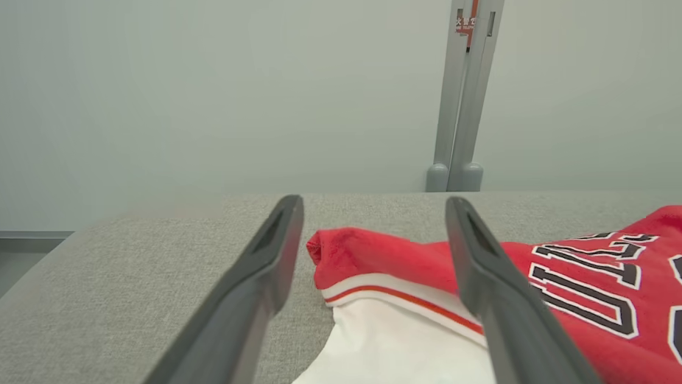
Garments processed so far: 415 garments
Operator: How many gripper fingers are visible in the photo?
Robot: Two gripper fingers are visible.
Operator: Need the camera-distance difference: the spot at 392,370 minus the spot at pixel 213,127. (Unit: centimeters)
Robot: around -46.1 centimetres
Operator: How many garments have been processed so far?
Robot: So far, 415 garments have been processed.
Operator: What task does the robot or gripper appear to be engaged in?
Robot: Handling or folding a garment
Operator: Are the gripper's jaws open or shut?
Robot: Open
